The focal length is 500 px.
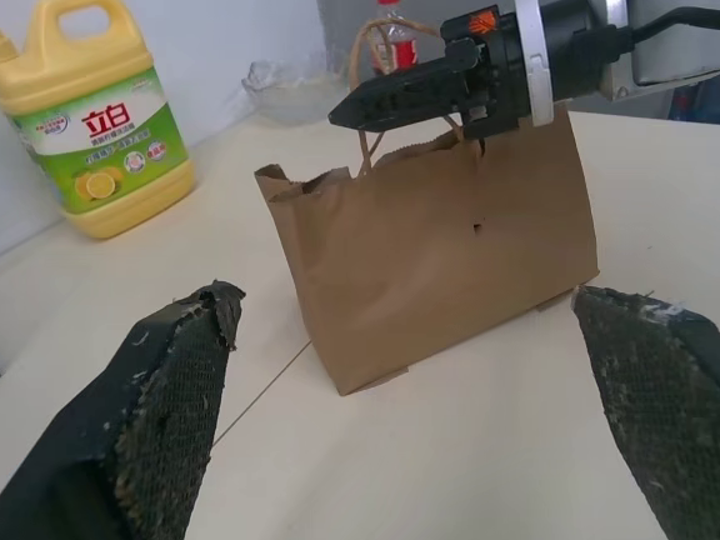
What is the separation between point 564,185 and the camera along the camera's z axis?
0.308 m

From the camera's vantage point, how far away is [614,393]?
87 millimetres

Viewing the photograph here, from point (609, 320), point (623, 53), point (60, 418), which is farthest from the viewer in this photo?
point (623, 53)

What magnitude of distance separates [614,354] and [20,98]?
53.5 centimetres

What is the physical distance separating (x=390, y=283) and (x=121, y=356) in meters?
0.242

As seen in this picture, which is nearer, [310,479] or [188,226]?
[310,479]

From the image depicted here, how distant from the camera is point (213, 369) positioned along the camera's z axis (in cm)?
8.8

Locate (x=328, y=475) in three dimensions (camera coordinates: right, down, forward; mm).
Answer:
(-19, 120, 288)

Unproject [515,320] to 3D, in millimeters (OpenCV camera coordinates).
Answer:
(112, 37, 355)

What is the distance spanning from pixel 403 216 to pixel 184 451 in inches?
9.28

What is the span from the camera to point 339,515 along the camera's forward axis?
0.267m

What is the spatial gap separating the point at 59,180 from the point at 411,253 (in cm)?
40.6

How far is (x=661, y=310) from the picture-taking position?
7.7cm

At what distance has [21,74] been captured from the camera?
440 mm

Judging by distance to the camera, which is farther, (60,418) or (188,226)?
(188,226)

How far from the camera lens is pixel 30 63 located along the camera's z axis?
1.465ft

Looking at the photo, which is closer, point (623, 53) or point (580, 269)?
point (623, 53)

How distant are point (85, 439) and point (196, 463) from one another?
0.081ft

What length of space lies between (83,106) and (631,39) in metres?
0.480

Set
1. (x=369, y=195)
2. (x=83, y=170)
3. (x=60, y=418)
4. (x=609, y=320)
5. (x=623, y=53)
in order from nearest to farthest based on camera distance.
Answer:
(x=60, y=418) < (x=609, y=320) < (x=623, y=53) < (x=369, y=195) < (x=83, y=170)

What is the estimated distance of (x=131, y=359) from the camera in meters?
0.070

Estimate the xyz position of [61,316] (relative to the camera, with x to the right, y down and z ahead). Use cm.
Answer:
(-27.3, 4.3, 44.8)

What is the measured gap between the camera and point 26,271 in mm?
518
